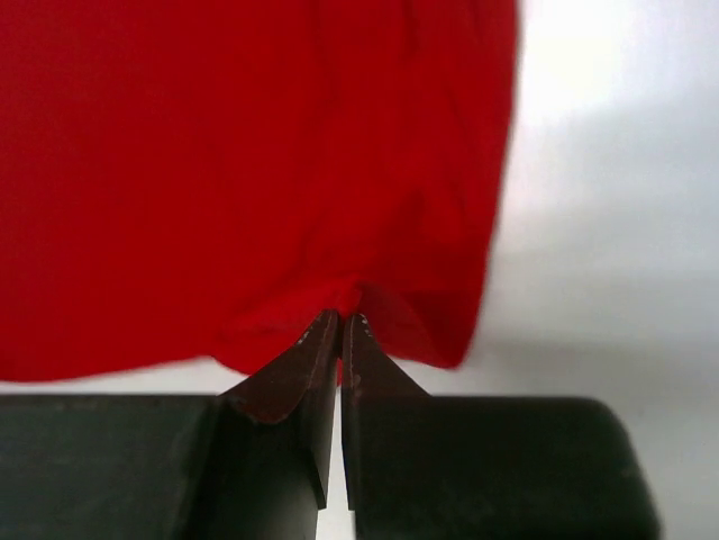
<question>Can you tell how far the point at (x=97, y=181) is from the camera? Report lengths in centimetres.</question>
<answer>27.5 centimetres</answer>
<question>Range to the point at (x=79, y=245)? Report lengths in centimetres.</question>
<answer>28.5 centimetres</answer>
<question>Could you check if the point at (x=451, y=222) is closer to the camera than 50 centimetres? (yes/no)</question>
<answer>yes</answer>
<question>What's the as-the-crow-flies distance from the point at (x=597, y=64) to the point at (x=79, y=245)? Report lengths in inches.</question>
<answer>12.1 inches</answer>
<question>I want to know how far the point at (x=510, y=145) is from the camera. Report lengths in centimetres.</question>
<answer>19.4 centimetres</answer>
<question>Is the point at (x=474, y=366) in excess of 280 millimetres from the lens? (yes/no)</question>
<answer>no</answer>
